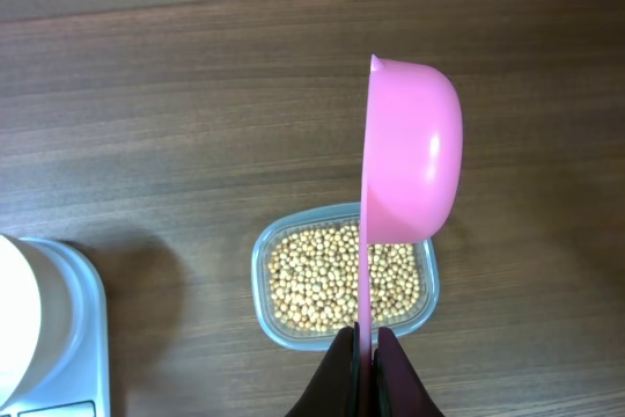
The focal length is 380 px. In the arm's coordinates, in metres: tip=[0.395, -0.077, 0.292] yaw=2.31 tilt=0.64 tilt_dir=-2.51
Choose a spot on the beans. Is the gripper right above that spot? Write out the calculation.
Beans: at (337, 272)
Going straight down, the gripper lands at: (344, 303)
Offset right in the image ≈ -0.008 m
Offset up in the image ≈ 0.027 m
Image right, in the arm's axes = (cos(yaw), sin(yaw)) = (cos(2.31), sin(2.31)) = (-0.674, 0.739)
Image up, in the arm's axes = (-sin(yaw), cos(yaw)) = (-0.739, -0.674)
Move = offset right × image right + offset up × image up = -0.008 × (-0.674, 0.739) + 0.027 × (-0.739, -0.674) = (-0.015, -0.024) m
Goal = tip + move = (0.395, -0.077) + (-0.015, -0.024) = (0.380, -0.101) m
Length of the move = √((-0.015)² + (-0.024)²) = 0.028 m
Lined up (within 0.02 m)? 0.028 ≥ 0.02, so no
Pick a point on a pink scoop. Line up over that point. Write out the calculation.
Pink scoop: at (411, 150)
Going straight down, the gripper lands at: (344, 303)
Offset right in the image ≈ 0.013 m
Offset up in the image ≈ 0.054 m
Image right, in the arm's axes = (cos(yaw), sin(yaw)) = (cos(2.31), sin(2.31)) = (-0.674, 0.739)
Image up, in the arm's axes = (-sin(yaw), cos(yaw)) = (-0.739, -0.674)
Move = offset right × image right + offset up × image up = 0.013 × (-0.674, 0.739) + 0.054 × (-0.739, -0.674) = (-0.049, -0.027) m
Goal = tip + move = (0.395, -0.077) + (-0.049, -0.027) = (0.346, -0.104) m
Length of the move = √((-0.049)² + (-0.027)²) = 0.056 m
Already lined up (within 0.02 m)? 0.056 ≥ 0.02, so no
